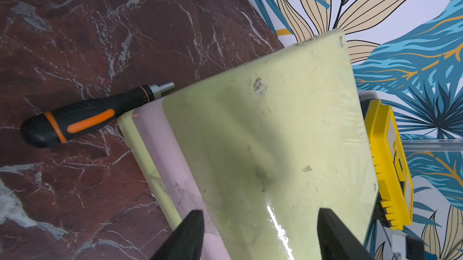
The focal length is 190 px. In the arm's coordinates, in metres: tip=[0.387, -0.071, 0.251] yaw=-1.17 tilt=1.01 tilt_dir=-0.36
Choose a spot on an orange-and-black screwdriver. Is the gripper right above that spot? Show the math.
Orange-and-black screwdriver: at (58, 126)
Spot straight below the gripper: (234, 208)
Error right in the picture ≈ -0.073 m
Error up in the picture ≈ 0.051 m
Picture right, in the arm's axes = (cos(yaw), sin(yaw)) = (cos(-1.17), sin(-1.17)) = (0.390, -0.921)
Picture up, in the arm's axes = (-sin(yaw), cos(yaw)) = (0.921, 0.390)
Move = error right × picture right + error up × picture up = -0.073 × (0.390, -0.921) + 0.051 × (0.921, 0.390) = (0.019, 0.087) m
New position = tip + move = (0.387, -0.071) + (0.019, 0.087) = (0.406, 0.016) m
Length of the move = √(0.019² + 0.087²) = 0.089 m
Lined up (within 0.02 m)? 0.089 ≥ 0.02, so no
